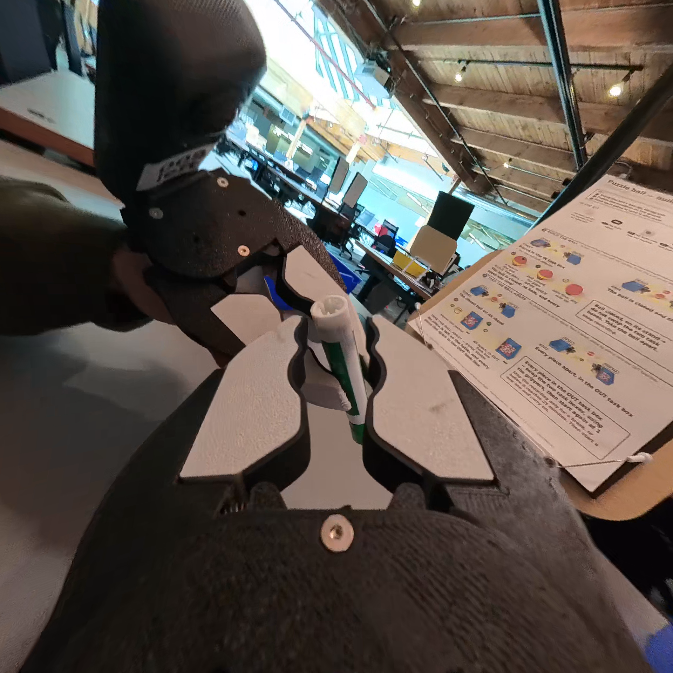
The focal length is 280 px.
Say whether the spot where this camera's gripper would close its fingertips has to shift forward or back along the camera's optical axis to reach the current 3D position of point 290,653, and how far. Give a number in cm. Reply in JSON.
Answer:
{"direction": "back", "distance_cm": 10.7}

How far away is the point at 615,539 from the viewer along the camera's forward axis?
1.317 m

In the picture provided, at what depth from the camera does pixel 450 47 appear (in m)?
3.679

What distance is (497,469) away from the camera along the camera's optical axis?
0.064 metres

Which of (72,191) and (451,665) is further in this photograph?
(72,191)

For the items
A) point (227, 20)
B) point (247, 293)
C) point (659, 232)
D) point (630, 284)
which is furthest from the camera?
point (659, 232)

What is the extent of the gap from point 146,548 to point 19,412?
0.208 meters

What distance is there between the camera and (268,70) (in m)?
4.777

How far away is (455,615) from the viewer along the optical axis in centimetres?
4.1

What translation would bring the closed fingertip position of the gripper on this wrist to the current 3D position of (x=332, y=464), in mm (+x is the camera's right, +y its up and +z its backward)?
(-5, -136, -136)

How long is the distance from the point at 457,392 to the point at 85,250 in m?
0.219

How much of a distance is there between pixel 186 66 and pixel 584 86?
17.638 ft

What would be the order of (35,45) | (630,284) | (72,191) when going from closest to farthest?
(630,284), (72,191), (35,45)

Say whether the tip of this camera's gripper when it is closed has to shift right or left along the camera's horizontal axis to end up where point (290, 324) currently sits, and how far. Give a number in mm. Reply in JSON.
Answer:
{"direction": "left", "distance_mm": 20}

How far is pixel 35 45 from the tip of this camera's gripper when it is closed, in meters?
1.518

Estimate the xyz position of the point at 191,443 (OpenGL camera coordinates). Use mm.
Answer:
(-36, -26, -70)

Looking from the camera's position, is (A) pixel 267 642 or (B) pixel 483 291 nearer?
(A) pixel 267 642

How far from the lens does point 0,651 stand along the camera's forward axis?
111 millimetres

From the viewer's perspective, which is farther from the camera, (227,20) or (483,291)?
(483,291)

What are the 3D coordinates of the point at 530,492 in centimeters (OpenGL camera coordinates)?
(4.1, -3.3, -6.0)

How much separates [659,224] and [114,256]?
0.659m

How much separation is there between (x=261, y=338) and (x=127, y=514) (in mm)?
64

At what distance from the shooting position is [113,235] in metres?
0.173

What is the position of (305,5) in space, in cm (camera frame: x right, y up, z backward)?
(-48.2, 514.5, -438.8)

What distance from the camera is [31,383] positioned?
194 mm

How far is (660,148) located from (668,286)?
5.178 m

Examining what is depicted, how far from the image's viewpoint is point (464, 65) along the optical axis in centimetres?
429.4
